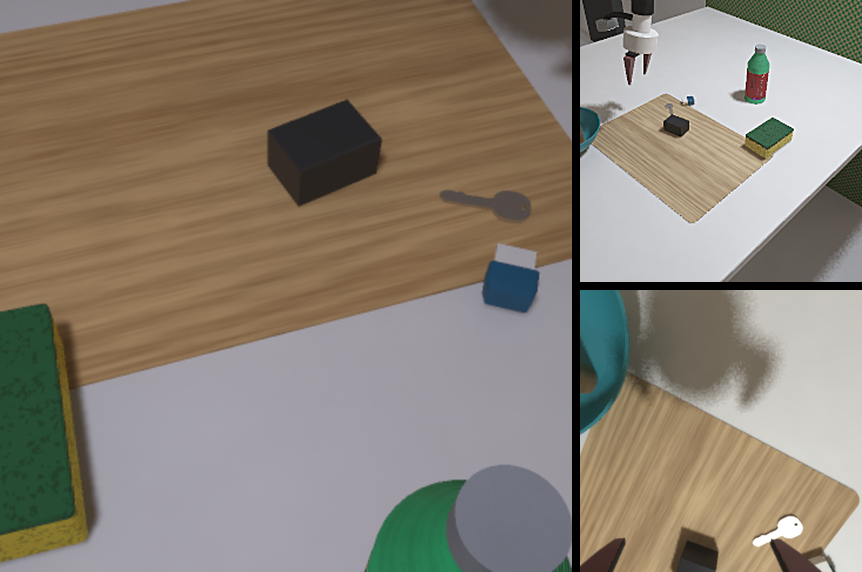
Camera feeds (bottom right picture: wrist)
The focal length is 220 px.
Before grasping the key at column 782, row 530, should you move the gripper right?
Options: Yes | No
Yes
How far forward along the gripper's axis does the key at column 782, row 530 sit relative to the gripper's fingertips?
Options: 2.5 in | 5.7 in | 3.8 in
3.8 in
